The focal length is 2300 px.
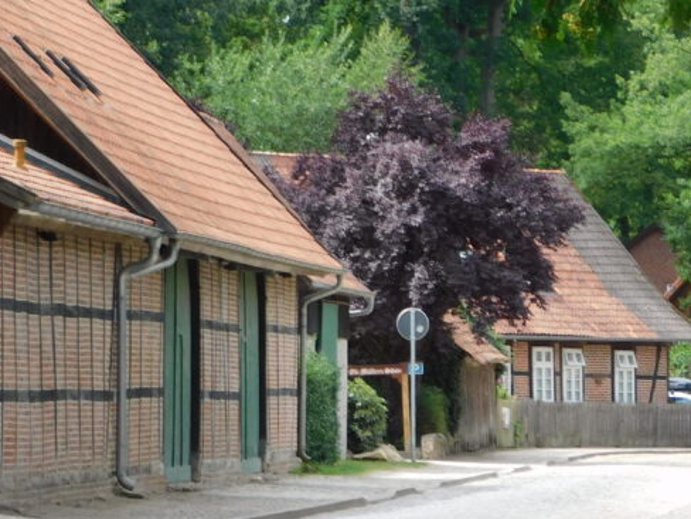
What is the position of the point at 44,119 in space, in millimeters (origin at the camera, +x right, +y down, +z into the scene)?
(-3685, -1707, 28041)

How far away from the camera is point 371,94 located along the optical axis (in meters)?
50.9

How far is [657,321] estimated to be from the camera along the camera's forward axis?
2697 inches

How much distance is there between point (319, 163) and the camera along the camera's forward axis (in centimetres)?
5033

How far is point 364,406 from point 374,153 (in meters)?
7.57

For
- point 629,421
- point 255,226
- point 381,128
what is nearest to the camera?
point 255,226

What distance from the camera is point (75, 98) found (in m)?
30.1

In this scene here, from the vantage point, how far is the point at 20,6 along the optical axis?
32.2 m

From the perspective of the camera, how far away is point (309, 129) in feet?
236

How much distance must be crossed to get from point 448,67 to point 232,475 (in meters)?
46.3

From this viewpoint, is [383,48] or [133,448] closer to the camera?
[133,448]

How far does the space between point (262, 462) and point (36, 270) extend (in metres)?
10.6

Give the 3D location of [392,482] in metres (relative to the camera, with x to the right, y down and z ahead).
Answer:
(0.72, 3.41, 35.28)

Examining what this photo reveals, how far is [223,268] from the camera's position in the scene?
3328 centimetres

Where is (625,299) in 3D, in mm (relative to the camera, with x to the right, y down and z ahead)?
(8322, 1197, 68603)

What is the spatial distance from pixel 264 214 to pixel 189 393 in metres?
5.34

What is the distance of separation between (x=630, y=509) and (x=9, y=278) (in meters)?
9.46

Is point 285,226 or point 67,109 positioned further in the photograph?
point 285,226

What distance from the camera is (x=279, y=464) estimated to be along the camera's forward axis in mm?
36525

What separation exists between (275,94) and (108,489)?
141ft

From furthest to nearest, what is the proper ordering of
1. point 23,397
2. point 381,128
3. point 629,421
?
1. point 629,421
2. point 381,128
3. point 23,397

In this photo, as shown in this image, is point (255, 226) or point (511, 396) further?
point (511, 396)

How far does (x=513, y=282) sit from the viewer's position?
49.1m
